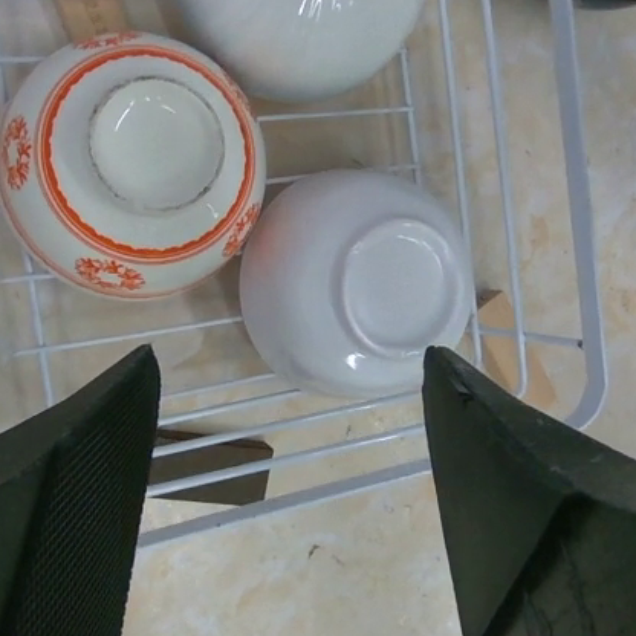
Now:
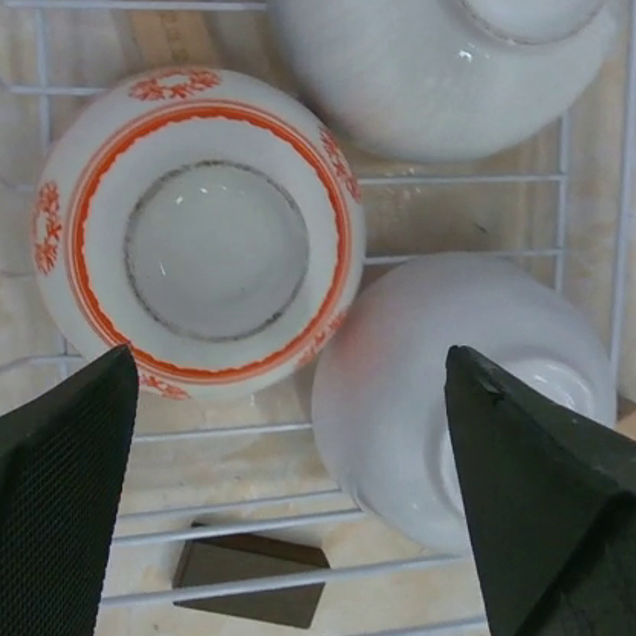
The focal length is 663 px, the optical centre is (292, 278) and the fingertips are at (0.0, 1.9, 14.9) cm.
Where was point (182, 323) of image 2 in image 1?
[135, 197]
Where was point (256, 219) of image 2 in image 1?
[183, 117]
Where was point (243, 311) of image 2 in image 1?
[181, 187]
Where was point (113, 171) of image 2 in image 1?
[70, 97]
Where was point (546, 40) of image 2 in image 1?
out of view
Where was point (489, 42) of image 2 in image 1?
out of view
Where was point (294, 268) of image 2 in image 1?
[215, 154]
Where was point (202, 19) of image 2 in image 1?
[116, 3]
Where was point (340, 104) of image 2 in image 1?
[230, 53]
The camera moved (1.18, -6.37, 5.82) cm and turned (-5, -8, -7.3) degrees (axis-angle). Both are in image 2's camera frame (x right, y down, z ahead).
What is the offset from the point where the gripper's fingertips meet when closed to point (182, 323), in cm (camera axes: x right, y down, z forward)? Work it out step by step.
In image 1: (135, 197)
Lens distortion: small
Without the rotation = (135, 197) rotated by (5, 8, 7.3) degrees = (243, 127)
Shift in y = 127 − 323 = -196 px
Pixels from centre = 127 − 278 = -151 px
Depth = (focal length × move down − pixels from centre × move ahead) ÷ shift = (663 × (-6.37) − (-151) × 5.82) ÷ (-196) = (-4223.31 − (-878.82)) ÷ (-196) = -3344.49 ÷ (-196) = 17.1 cm
Right of the camera = (x − centre x) × depth ÷ focal length = (182 − 292) × 17.1 ÷ 663 = -2.8 cm
Down from the camera = (y − centre y) × depth ÷ focal length = (323 − 278) × 17.1 ÷ 663 = 1.2 cm
From the fingertips = (right, down, depth) − fingertips = (-2.8, 1.2, 17.1) − (0.0, 1.9, 14.9) = (-2.8, -0.7, 2.2) cm
Between the fingers? no
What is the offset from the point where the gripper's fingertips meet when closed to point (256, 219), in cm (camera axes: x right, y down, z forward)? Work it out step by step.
In image 1: (183, 117)
Lens distortion: small
Without the rotation = (183, 117) rotated by (5, 8, 7.3) degrees = (300, 50)
Shift in y = 50 − 219 = -169 px
Pixels from centre = 50 − 278 = -228 px
Depth = (focal length × move down − pixels from centre × move ahead) ÷ shift = (663 × (-6.37) − (-228) × 5.82) ÷ (-169) = (-4223.31 − (-1326.96)) ÷ (-169) = -2896.35 ÷ (-169) = 17.1 cm
Right of the camera = (x − centre x) × depth ÷ focal length = (256 − 292) × 17.1 ÷ 663 = -0.9 cm
Down from the camera = (y − centre y) × depth ÷ focal length = (219 − 278) × 17.1 ÷ 663 = -1.5 cm
From the fingertips = (right, down, depth) − fingertips = (-0.9, -1.5, 17.1) − (0.0, 1.9, 14.9) = (-0.9, -3.4, 2.2) cm
Between the fingers? no
